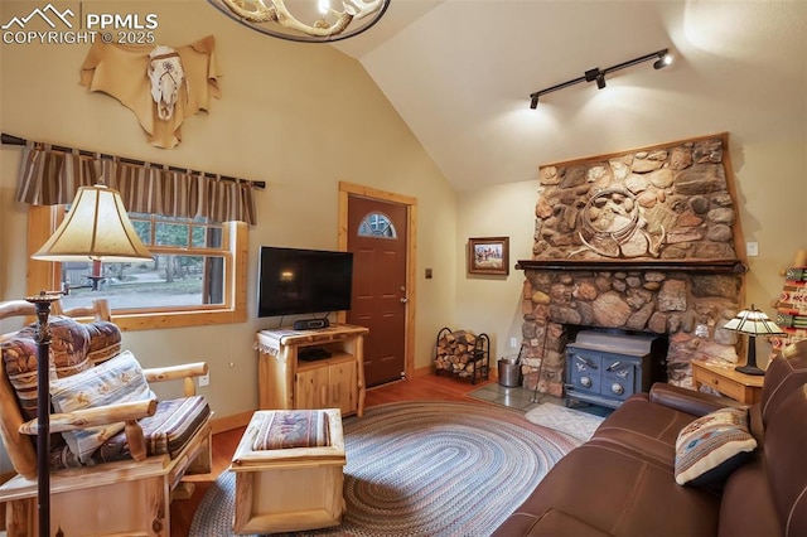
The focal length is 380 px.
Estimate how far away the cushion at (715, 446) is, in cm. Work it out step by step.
Edges: (674, 446), (757, 446)
True size ≈ 29.4 cm
Size in the image = 757 - 674 = 83 px
Distance = focal length × true size / size in the image = 380 × 29.4 / 83 = 134.6 cm
